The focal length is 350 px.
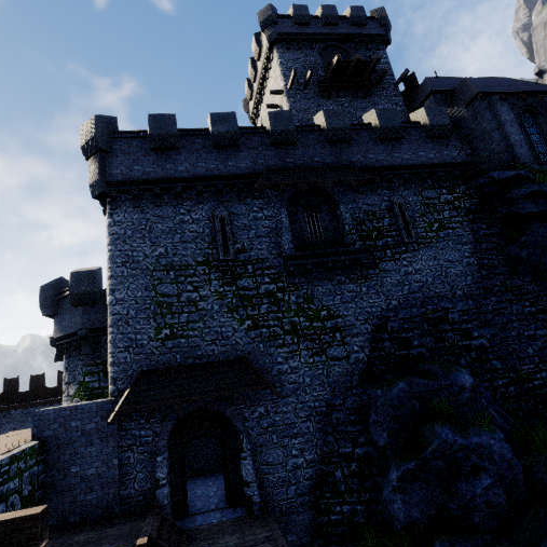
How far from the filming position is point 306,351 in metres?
15.5

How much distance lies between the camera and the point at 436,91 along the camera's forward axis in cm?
2466

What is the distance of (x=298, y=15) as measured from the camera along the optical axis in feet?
88.9

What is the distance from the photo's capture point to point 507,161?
20.6 metres

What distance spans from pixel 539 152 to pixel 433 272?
11680 millimetres

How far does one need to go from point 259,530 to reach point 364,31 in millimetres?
34428

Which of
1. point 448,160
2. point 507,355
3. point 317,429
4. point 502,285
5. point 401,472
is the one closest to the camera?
point 401,472

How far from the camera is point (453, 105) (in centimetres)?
2407

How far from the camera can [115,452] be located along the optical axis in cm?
1288

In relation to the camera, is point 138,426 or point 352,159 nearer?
point 138,426

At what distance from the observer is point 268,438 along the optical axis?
14.3 metres

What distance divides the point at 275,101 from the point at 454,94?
13.3 m

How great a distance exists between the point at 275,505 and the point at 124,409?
675 cm

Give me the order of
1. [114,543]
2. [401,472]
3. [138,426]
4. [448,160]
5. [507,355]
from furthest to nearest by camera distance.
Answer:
[448,160] → [507,355] → [138,426] → [401,472] → [114,543]

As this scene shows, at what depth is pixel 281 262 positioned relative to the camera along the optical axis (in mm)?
16287

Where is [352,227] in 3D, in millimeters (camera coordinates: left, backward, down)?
(-3832, -17330, -2344)

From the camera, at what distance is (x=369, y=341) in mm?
16189

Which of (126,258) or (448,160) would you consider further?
(448,160)

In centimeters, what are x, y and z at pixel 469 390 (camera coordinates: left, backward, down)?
(-714, -1367, 422)

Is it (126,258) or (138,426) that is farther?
(126,258)

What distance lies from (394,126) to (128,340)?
17.0 metres

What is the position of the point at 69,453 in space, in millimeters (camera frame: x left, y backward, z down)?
(7489, -12550, 6557)

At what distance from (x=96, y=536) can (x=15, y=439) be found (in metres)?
5.35
